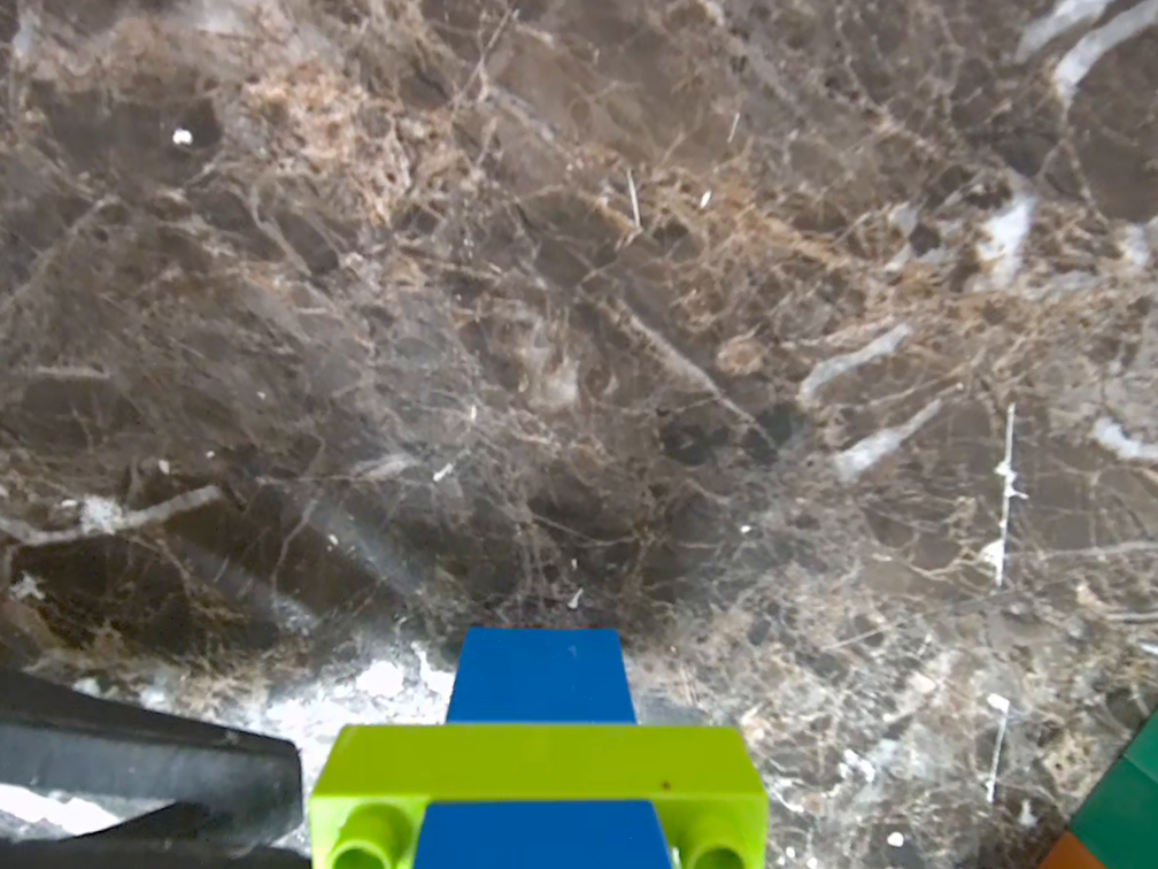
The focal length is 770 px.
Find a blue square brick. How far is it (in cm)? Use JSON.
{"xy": [531, 675], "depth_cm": 13.7}
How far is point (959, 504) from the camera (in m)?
0.158
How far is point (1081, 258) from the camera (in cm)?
14.8
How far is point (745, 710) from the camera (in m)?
0.168
